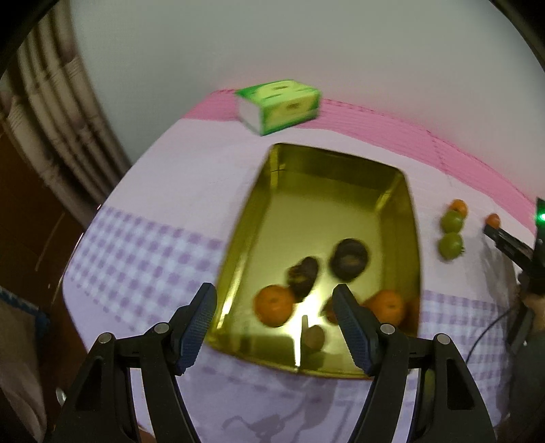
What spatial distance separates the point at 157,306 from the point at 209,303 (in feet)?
0.446

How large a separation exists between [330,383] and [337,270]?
113 mm

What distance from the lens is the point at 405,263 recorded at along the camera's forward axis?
0.185m

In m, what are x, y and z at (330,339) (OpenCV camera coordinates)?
(0.054, 0.102, 0.172)

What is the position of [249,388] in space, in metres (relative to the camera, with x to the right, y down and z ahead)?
(-0.021, 0.145, 0.151)

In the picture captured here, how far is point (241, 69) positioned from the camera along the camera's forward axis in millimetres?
398

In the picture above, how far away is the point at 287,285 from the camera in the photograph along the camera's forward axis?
20.2 centimetres

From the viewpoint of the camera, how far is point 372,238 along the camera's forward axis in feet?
0.744

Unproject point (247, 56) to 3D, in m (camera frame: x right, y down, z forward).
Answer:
(-0.061, -0.410, 0.366)

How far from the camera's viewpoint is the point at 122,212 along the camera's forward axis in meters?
0.255

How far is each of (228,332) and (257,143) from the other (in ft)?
0.905

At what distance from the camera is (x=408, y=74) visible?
0.916 feet

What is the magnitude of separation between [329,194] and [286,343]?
18.3 cm

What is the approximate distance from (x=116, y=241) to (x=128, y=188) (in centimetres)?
10.0

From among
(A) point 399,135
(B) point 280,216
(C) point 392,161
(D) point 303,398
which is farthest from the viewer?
(A) point 399,135

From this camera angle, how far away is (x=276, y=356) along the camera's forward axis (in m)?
0.166

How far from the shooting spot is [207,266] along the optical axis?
0.694 feet

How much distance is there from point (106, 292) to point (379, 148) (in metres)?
0.473

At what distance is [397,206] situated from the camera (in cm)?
22.9

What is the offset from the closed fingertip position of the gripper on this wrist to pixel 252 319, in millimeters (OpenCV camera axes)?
(-20, 49, 54)

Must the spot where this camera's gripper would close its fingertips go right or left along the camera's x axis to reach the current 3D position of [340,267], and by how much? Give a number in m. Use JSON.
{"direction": "right", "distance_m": 0.064}

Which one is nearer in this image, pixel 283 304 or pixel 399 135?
pixel 283 304

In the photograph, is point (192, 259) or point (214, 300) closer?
point (214, 300)

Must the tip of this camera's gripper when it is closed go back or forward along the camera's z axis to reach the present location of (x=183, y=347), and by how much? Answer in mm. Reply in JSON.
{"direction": "back", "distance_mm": 65}

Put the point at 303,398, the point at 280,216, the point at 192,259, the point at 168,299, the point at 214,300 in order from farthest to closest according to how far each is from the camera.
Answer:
the point at 280,216 → the point at 192,259 → the point at 168,299 → the point at 303,398 → the point at 214,300

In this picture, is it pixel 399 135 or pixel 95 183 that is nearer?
pixel 399 135

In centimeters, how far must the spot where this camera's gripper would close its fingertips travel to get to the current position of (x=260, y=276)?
7.8
